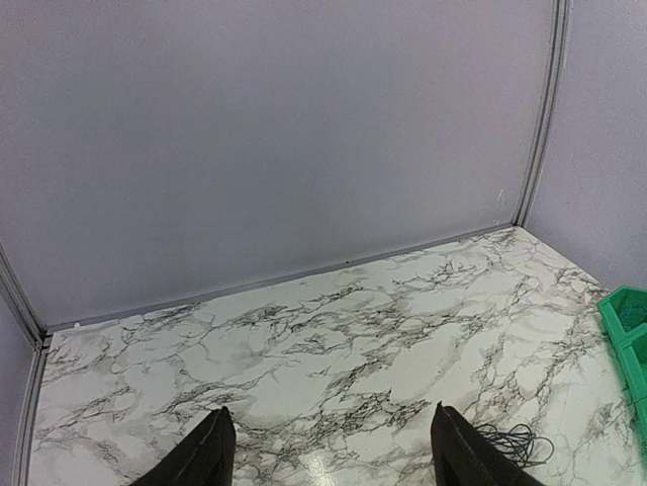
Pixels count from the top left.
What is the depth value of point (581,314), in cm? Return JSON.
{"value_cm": 53.5}
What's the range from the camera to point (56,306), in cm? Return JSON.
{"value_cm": 48.1}
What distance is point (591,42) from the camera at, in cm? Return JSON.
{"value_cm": 53.1}
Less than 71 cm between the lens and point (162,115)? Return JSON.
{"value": true}
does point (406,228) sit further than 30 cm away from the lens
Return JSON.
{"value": true}
